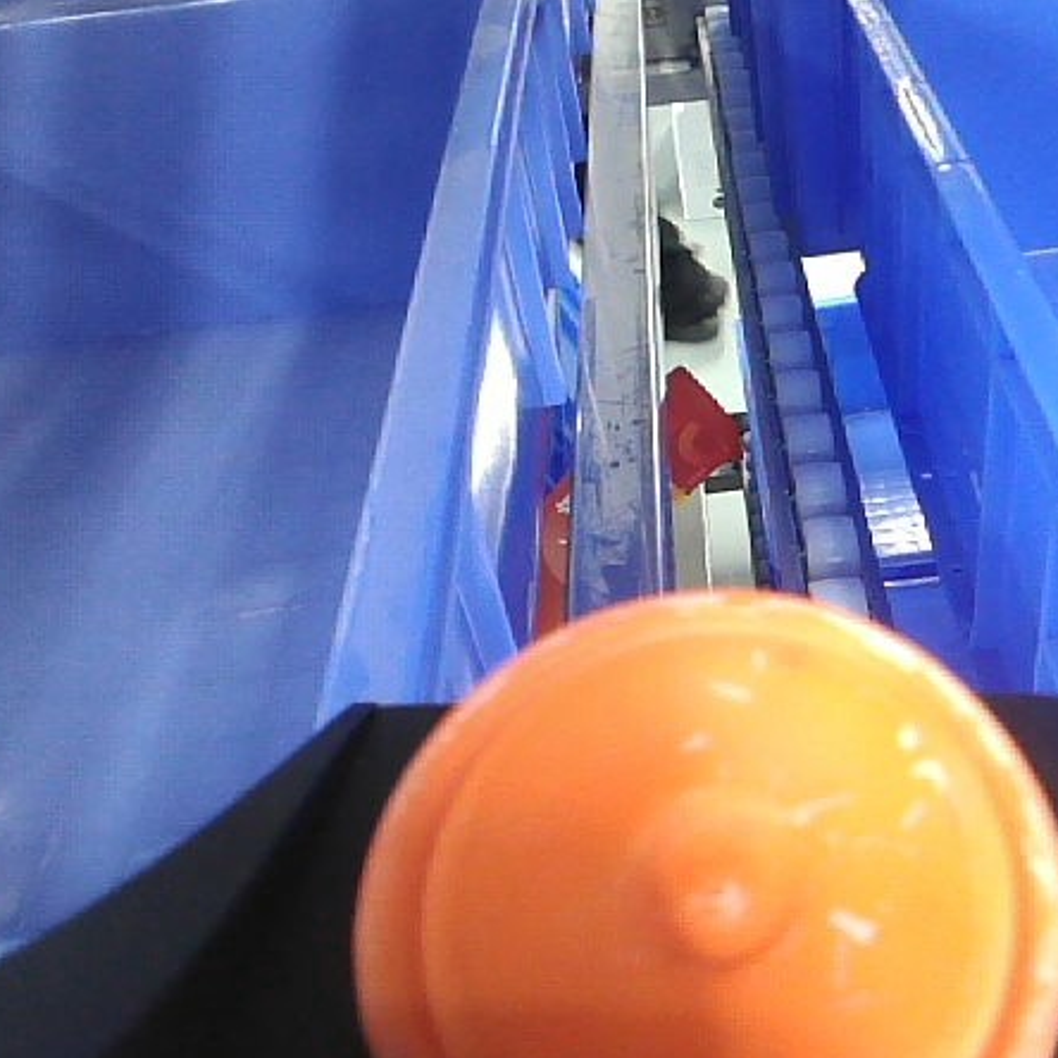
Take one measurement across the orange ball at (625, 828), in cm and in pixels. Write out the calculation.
Real span: about 4.7 cm
Opposite edges: (380, 828), (1054, 828)
Apparent span = 1054 - 380 = 674 px
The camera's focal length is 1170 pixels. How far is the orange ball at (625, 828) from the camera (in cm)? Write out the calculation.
Depth = focal length * real span / apparent span = 1170 * 4.7 / 674 = 8.2 cm
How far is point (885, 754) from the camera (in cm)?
8.3
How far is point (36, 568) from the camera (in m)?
0.511
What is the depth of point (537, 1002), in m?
0.074
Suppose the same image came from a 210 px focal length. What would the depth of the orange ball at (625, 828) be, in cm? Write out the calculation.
Depth = focal length * real span / apparent span = 210 * 4.7 / 674 = 1.5 cm
